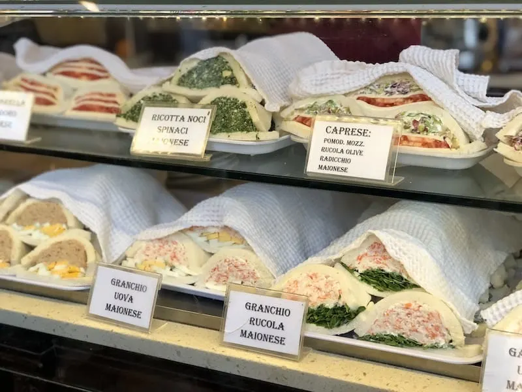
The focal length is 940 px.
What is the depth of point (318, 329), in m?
1.059
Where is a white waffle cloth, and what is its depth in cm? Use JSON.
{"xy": [275, 220], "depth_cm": 120.2}
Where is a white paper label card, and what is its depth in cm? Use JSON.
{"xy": [351, 147], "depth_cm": 104.5}
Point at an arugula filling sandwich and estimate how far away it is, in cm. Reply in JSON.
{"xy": [411, 323], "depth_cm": 103.8}
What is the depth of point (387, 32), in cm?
113.8
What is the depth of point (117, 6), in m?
1.116
